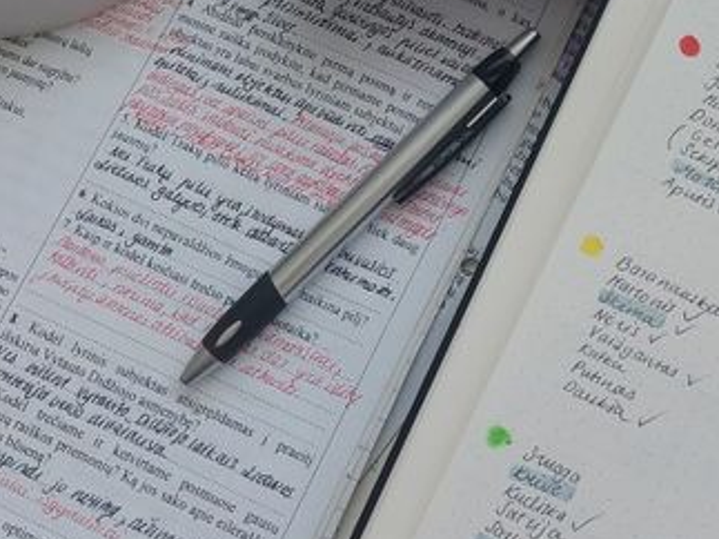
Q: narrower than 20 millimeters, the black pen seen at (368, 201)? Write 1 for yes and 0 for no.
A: 1
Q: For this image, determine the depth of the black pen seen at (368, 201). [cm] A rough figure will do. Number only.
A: 72
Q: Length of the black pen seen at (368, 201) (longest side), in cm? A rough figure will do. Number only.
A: 14
